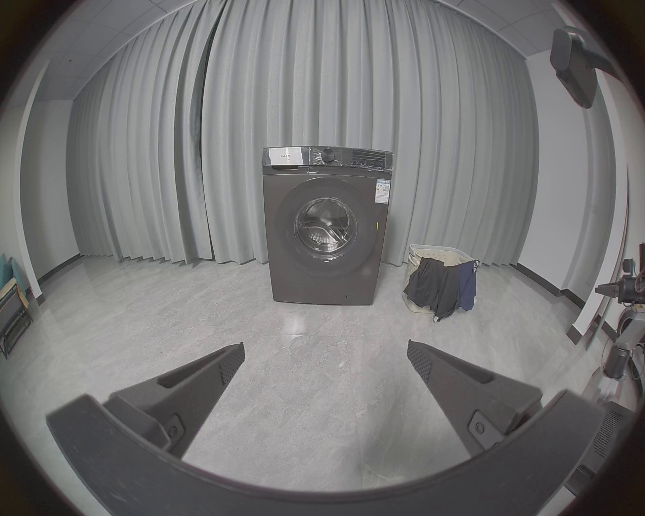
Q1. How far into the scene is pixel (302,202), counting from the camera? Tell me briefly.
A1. It's roughly 760 mm from the lens.

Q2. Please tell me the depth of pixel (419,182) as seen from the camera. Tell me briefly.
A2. I'd say 1267 mm.

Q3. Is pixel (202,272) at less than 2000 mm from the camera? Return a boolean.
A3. true

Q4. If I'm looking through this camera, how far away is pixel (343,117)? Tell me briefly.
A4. It's 1061 mm away.

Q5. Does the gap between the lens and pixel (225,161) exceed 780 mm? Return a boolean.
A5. true

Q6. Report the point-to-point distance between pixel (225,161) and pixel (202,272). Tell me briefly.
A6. Somewhere around 921 mm.

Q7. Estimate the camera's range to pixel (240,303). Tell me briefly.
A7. The camera is 990 mm from pixel (240,303).

